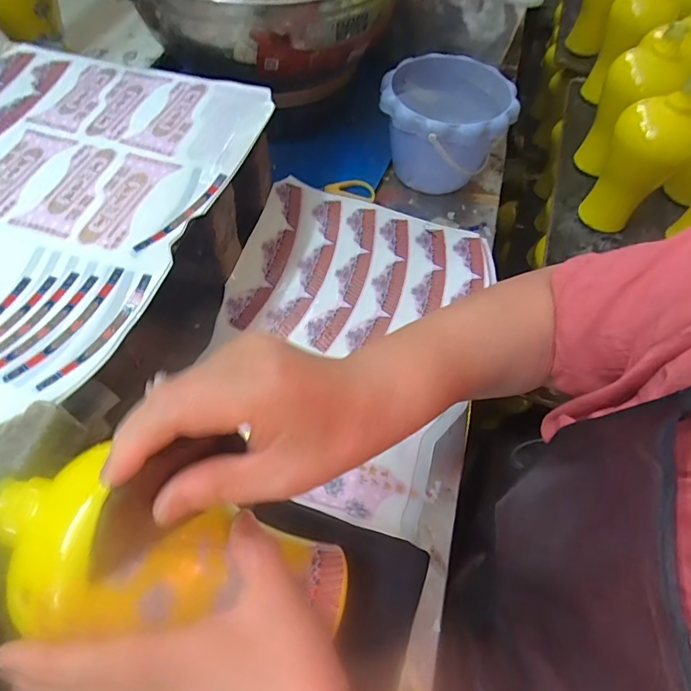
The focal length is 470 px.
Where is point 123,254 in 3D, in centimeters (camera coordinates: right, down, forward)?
(-17.3, -7.1, 36.6)

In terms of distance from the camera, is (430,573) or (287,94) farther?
(287,94)

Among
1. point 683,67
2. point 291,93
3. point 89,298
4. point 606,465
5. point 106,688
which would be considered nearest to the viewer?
point 106,688

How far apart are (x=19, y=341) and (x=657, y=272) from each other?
410mm

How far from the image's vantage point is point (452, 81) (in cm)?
59.9

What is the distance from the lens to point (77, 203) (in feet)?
1.295

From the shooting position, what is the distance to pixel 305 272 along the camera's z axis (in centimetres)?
54.1

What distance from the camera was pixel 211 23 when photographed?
474 mm

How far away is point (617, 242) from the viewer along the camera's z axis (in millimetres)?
711

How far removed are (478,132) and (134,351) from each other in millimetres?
430

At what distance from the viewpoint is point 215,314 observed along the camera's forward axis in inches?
19.68

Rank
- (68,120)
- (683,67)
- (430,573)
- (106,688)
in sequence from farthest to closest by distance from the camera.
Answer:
(683,67) → (68,120) → (430,573) → (106,688)

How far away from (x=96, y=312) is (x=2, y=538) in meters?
0.155

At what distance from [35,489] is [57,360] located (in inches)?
3.84

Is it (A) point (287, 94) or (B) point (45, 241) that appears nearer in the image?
(B) point (45, 241)

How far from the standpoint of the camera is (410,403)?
0.259m

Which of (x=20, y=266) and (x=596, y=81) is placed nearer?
(x=20, y=266)

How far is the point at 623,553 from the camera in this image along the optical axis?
0.213 meters

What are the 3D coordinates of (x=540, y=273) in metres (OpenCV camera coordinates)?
(0.151, -0.055, 0.363)

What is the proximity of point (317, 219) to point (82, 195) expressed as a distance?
263 mm

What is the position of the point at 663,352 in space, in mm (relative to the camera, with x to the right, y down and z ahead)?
(170, 4, 251)

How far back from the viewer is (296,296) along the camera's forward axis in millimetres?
521

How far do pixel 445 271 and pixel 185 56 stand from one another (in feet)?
1.268
